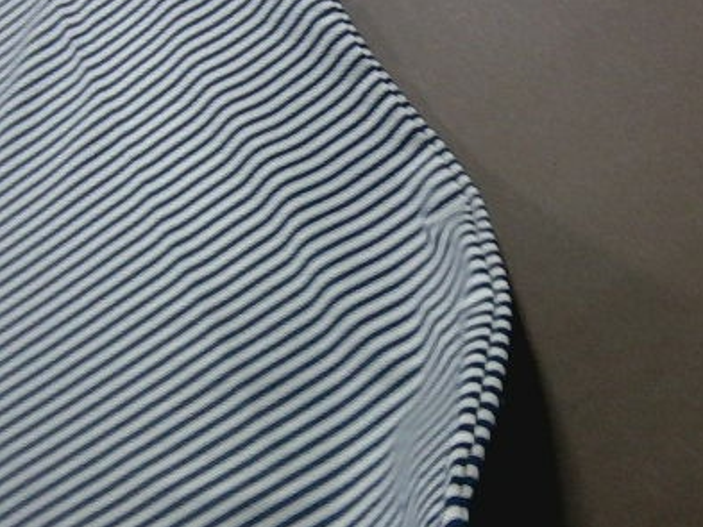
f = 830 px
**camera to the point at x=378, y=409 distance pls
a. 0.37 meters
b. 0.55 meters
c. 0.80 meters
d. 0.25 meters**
d.

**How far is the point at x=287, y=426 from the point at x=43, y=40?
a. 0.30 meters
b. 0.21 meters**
b.

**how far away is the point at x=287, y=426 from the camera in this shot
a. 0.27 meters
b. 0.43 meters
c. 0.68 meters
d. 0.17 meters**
a.

